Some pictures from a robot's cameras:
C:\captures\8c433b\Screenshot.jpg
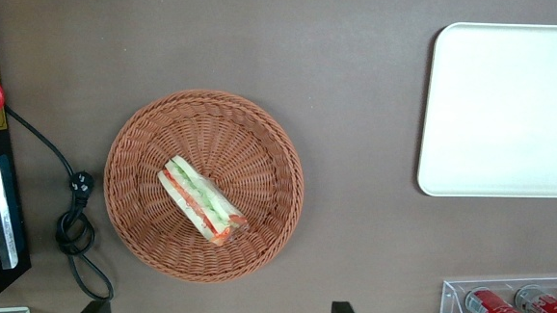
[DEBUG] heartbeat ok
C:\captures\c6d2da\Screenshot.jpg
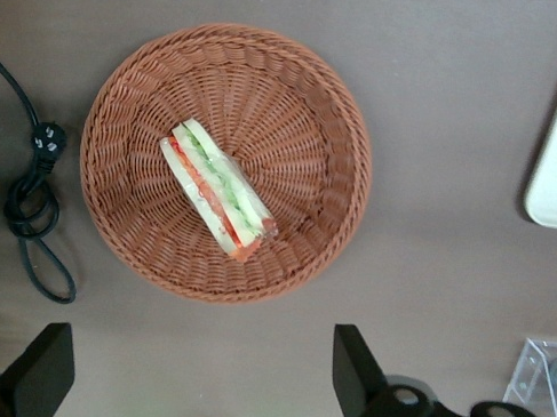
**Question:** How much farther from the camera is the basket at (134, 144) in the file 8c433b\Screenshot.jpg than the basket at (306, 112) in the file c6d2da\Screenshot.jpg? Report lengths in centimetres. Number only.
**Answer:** 8

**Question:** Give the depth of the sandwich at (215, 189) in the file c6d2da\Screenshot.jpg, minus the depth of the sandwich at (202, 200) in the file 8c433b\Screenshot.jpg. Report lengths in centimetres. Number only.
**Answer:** -10

